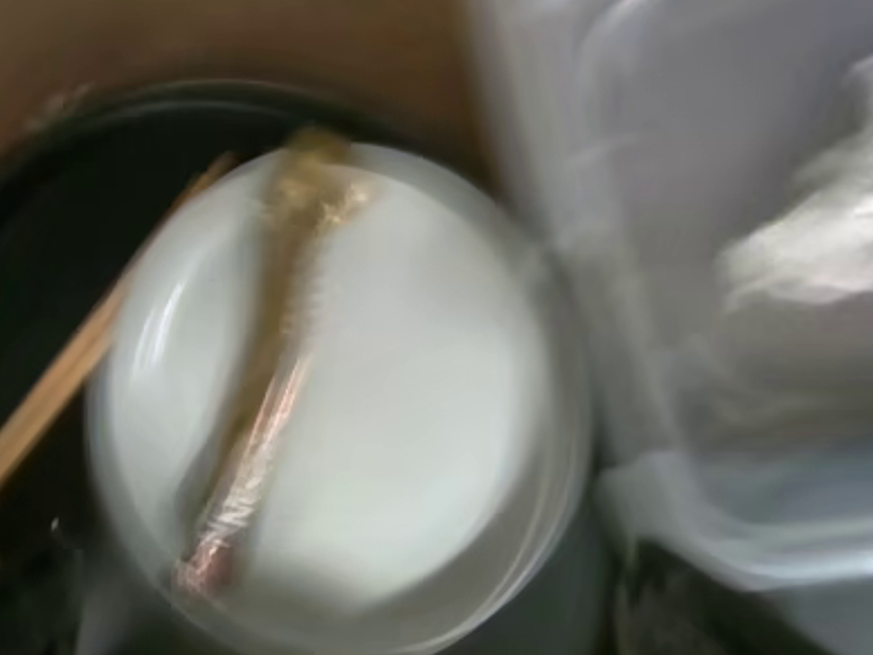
**Question:** Which way is the wooden chopstick seen at (88,343) from the gripper, left or right?
(a) left
(b) right
**Answer:** (a)

**Question:** After a 0.14 meters push forward along its pointing axis, is the end effector still shy of the wooden chopstick seen at (88,343)?
(a) Yes
(b) No
**Answer:** (a)

